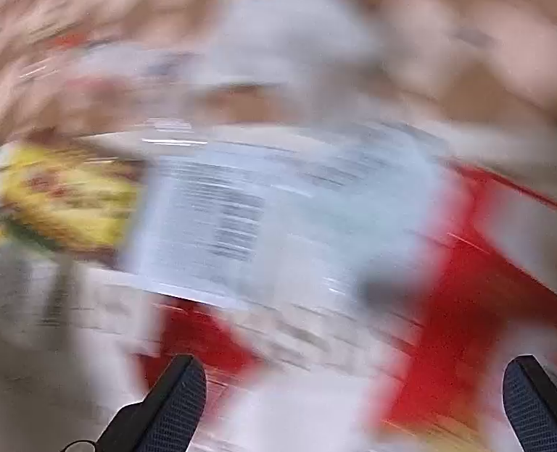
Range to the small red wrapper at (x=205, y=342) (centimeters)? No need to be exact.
21 centimeters
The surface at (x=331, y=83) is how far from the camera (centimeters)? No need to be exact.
23 centimeters
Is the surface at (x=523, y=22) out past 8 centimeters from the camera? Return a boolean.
True
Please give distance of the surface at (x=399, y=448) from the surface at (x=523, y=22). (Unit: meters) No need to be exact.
0.23 meters
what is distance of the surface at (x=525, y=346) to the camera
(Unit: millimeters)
166 millimeters
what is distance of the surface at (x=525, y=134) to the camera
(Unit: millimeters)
189 millimeters
